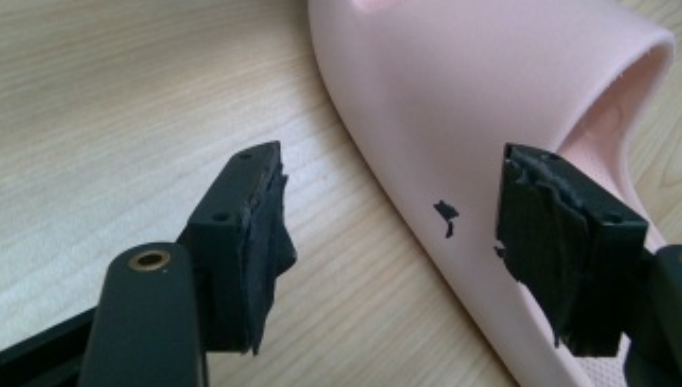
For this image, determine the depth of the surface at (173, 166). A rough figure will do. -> Its depth is about 162 millimeters.
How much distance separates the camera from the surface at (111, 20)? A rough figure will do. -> I'd estimate 172 millimeters.
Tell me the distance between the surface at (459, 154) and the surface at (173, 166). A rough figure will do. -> 98 millimeters or so.
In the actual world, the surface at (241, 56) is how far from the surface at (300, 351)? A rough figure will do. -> Close to 116 millimeters.
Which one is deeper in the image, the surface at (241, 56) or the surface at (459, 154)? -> The surface at (241, 56), it's more distant.
